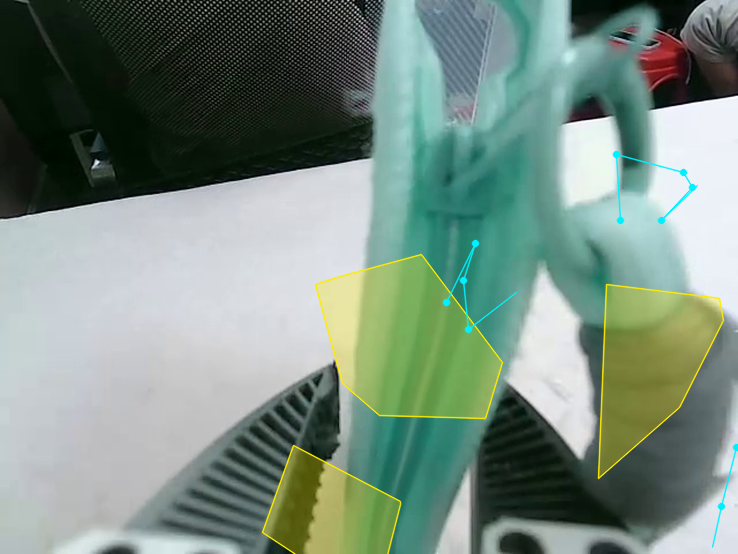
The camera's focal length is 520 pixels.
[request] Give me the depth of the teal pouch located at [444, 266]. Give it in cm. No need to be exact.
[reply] Estimated at 8 cm.
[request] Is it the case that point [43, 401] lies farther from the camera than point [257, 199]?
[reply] No
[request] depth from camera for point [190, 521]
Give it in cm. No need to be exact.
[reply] 8 cm or so.
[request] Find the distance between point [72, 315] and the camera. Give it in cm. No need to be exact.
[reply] I'd say 33 cm.
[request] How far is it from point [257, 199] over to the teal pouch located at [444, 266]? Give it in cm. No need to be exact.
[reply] Estimated: 34 cm.
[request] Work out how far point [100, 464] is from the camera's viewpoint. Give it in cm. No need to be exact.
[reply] 26 cm.
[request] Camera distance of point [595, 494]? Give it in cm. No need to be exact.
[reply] 8 cm, roughly.
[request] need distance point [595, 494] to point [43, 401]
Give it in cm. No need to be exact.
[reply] Best guess: 30 cm.
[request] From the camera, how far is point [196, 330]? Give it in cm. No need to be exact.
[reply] Its depth is about 32 cm.
